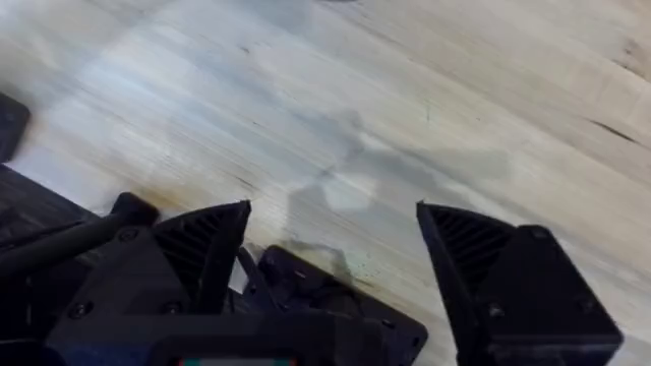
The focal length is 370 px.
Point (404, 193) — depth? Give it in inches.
The camera is 15.7 in from point (404, 193).

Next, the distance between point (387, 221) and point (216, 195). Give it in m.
It's about 0.189 m.

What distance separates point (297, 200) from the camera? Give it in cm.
Around 40.5 cm.

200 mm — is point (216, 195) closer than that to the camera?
nope

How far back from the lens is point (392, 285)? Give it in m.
I'd say 0.411 m.

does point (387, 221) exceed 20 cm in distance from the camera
yep

